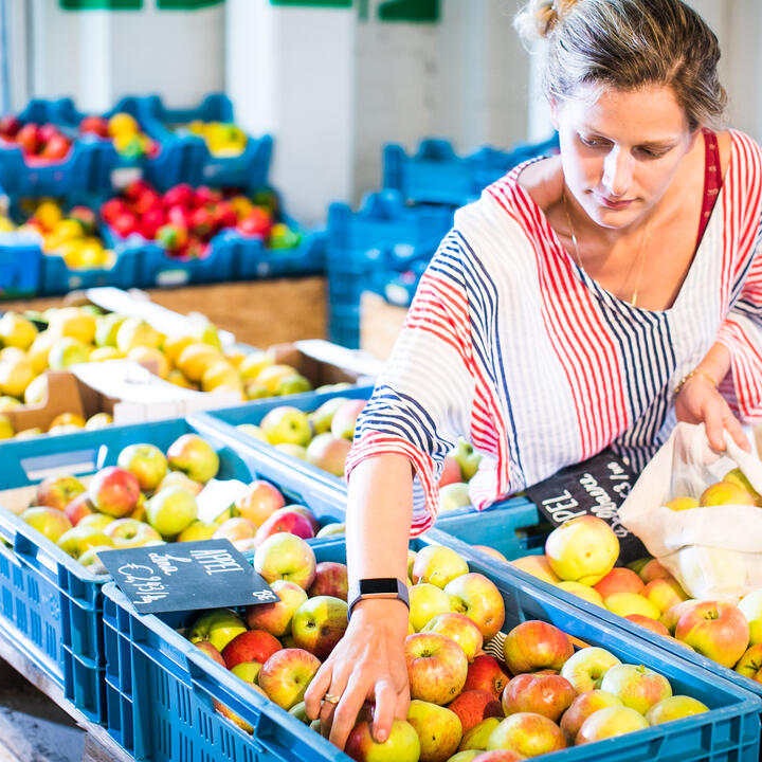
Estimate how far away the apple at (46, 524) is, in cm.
214.6
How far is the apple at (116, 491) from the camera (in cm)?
220.9
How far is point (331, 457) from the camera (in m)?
2.398
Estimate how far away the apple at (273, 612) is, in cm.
161.8
